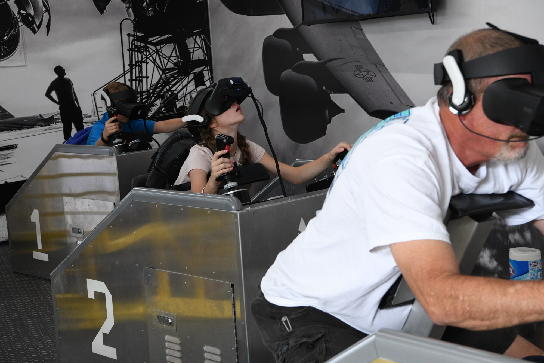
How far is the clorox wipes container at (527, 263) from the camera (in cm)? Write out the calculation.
Endpoints: (525, 247), (525, 280)
Real size ≈ 13.9 cm
Apparent size = 280 - 247 = 33 px
Focal length ≈ 530 px
Depth = focal length * real size / apparent size = 530 * 13.9 / 33 = 223.2 cm
